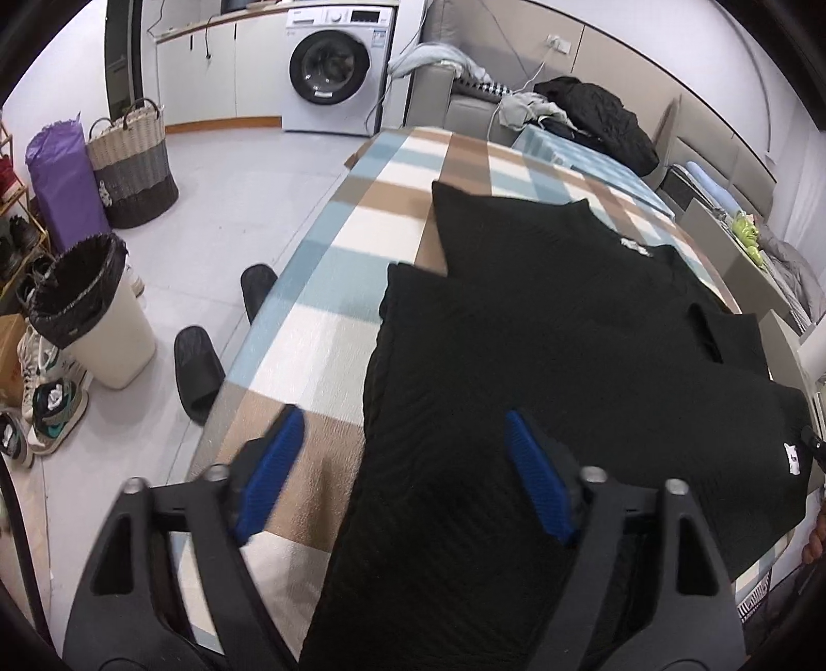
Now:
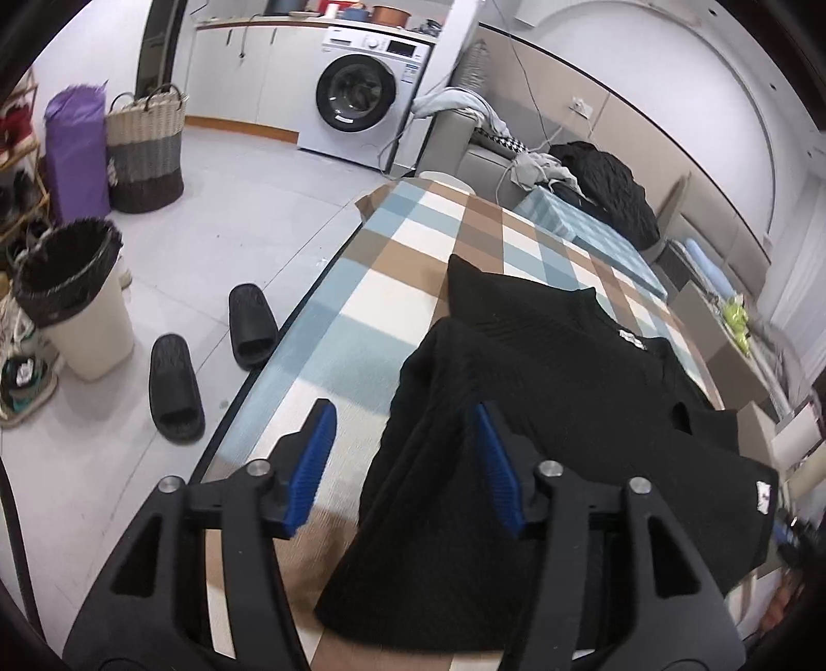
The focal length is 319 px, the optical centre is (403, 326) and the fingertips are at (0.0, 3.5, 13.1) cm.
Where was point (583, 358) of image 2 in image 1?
[581, 262]
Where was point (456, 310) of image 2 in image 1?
[443, 228]
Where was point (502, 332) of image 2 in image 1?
[491, 242]
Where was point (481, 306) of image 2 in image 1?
[469, 221]
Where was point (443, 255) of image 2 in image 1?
[428, 185]
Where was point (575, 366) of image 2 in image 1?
[574, 269]
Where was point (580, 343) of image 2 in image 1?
[576, 248]
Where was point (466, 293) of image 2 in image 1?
[453, 213]
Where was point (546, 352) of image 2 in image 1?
[541, 257]
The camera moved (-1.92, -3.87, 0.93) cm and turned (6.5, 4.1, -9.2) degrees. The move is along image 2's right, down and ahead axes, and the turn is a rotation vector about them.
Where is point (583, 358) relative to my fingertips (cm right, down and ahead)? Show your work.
Match in image 1: (581, 262)
Lens distortion: too large to triangulate
Depth ≈ 29.2 cm
Right of the camera ≈ 18.6 cm
Down from the camera ≈ 3.3 cm
From the fingertips = (right, down, depth) − fingertips = (18.6, 3.3, 29.2) − (0.0, 3.5, 13.1) = (18.6, -0.2, 16.1) cm
Between the fingers? no
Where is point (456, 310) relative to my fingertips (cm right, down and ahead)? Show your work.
Match in image 1: (443, 228)
Lens distortion: too large to triangulate
Depth ≈ 27.1 cm
Right of the camera = (x − centre x) × depth / focal length = (456 − 403) × 27.1 / 319 = 4.5 cm
Down from the camera = (y − centre y) × depth / focal length = (310 − 326) × 27.1 / 319 = -1.4 cm
From the fingertips = (right, down, depth) − fingertips = (4.5, -1.4, 27.1) − (0.0, 3.5, 13.1) = (4.5, -4.9, 14.0) cm
Between the fingers? no
